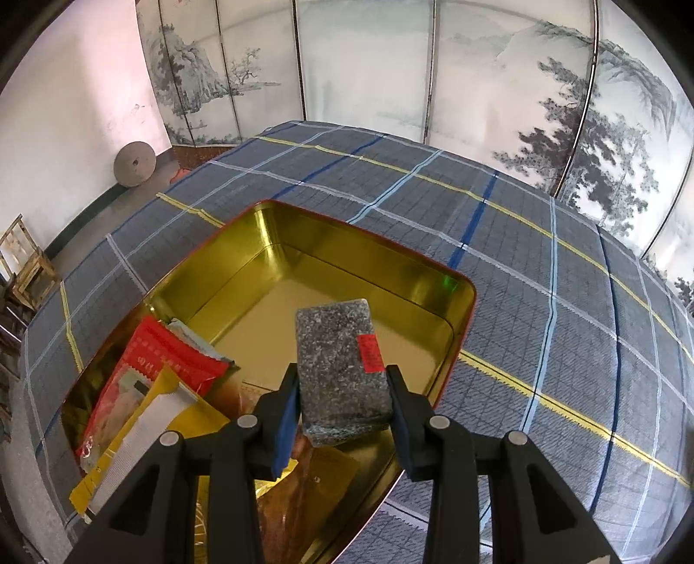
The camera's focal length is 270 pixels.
> How far should the jaws open to grab the speckled grey block, in centimeters? Round it. Answer 'none' if you can't see it.
3 cm
> Point to a gold-lined tin. Answer 'none' if you can't see it.
(x=438, y=286)
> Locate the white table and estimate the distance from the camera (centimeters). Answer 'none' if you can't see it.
none
> Find a yellow packet. Give the pixel, then the depth in centimeters. Answer 'none' if you can't see it.
(x=143, y=417), 8 cm
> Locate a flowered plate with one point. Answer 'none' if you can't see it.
none
